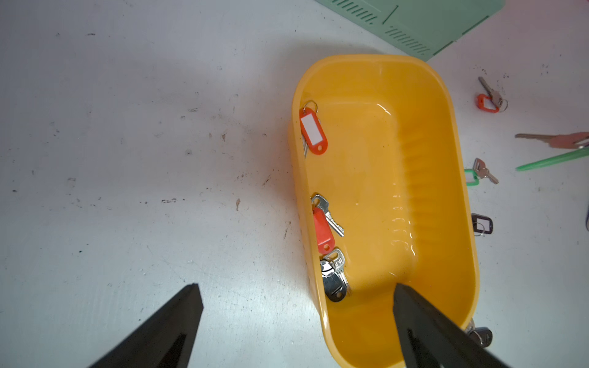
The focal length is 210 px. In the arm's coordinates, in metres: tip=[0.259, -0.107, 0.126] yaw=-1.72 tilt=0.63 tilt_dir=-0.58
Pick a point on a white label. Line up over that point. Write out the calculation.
White label: at (307, 120)
Where the gripper would land: (262, 246)
Error right in the picture ≈ 0.046 m
Error up in the picture ≈ 0.121 m
Picture right, in the arm's axes = (cos(yaw), sin(yaw)) = (cos(-1.72), sin(-1.72)) = (-0.149, -0.989)
Picture up, in the arm's axes = (-sin(yaw), cos(yaw)) = (0.989, -0.149)
Move = error right × picture right + error up × picture up = 0.046 × (-0.149, -0.989) + 0.121 × (0.989, -0.149) = (0.113, -0.064) m
Target = tip + move = (0.259, -0.107) + (0.113, -0.064) = (0.372, -0.171) m
Length of the move = √(0.113² + (-0.064)²) = 0.130 m
Lined up already (within 0.02 m)? 0.130 ≥ 0.02, so no
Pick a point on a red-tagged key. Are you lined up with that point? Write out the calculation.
Red-tagged key: at (326, 242)
Where the gripper would land: (262, 246)
Error right in the picture ≈ 0.064 m
Error up in the picture ≈ 0.002 m
Picture right, in the arm's axes = (cos(yaw), sin(yaw)) = (cos(-1.72), sin(-1.72)) = (-0.149, -0.989)
Picture up, in the arm's axes = (-sin(yaw), cos(yaw)) = (0.989, -0.149)
Move = error right × picture right + error up × picture up = 0.064 × (-0.149, -0.989) + 0.002 × (0.989, -0.149) = (-0.008, -0.064) m
Target = tip + move = (0.259, -0.107) + (-0.008, -0.064) = (0.251, -0.171) m
Length of the move = √((-0.008)² + (-0.064)²) = 0.064 m
Lined up (within 0.02 m)? 0.064 ≥ 0.02, so no
